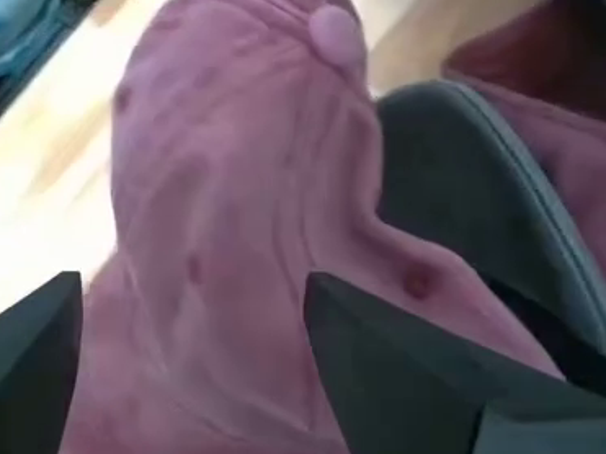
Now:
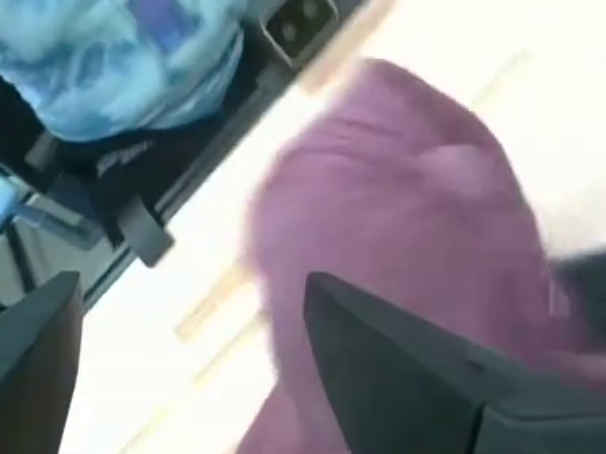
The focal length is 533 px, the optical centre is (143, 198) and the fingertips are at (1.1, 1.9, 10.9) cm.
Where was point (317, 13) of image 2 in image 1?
out of view
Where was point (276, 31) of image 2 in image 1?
out of view
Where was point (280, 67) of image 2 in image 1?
[72, 1]
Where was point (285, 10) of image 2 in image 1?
out of view
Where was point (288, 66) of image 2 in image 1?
out of view
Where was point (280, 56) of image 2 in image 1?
out of view
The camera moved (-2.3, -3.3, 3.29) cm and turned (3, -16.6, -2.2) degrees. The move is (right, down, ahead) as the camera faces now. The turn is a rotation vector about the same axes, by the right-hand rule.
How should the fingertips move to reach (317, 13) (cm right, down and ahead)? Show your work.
Same point in image 1: out of view, so can't triangulate
Depth by eye ≈ 32.1 cm
Right of the camera = (x - centre x) * depth / focal length = (317 - 143) * 32.1 / 533 = 10.5 cm
Down from the camera = (y - centre y) * depth / focal length = (13 - 198) * 32.1 / 533 = -11.1 cm
From the fingertips = (right, down, depth) - fingertips = (10.5, -11.1, 32.1) - (1.1, 1.9, 10.9) = (9.4, -13.0, 21.2) cm
If I closed now, would that point be between the fingertips? no
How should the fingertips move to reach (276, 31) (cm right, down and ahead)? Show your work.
Same point in image 1: out of view, so can't triangulate
Depth by eye ≈ 31.8 cm
Right of the camera = (x - centre x) * depth / focal length = (276 - 143) * 31.8 / 533 = 7.9 cm
Down from the camera = (y - centre y) * depth / focal length = (31 - 198) * 31.8 / 533 = -10.0 cm
From the fingertips = (right, down, depth) - fingertips = (7.9, -10.0, 31.8) - (1.1, 1.9, 10.9) = (6.8, -11.9, 20.9) cm
If I closed now, would that point be between the fingertips? no
